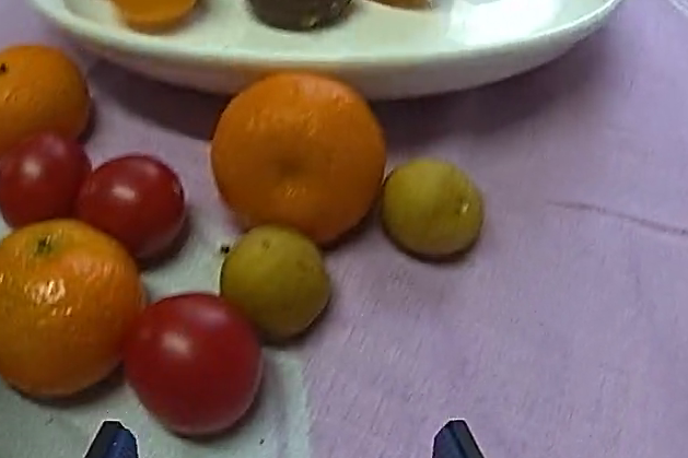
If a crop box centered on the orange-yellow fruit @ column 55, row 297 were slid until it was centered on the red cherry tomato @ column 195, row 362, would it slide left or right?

right

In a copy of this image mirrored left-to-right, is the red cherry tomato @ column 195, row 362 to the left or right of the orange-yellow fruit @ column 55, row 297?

left

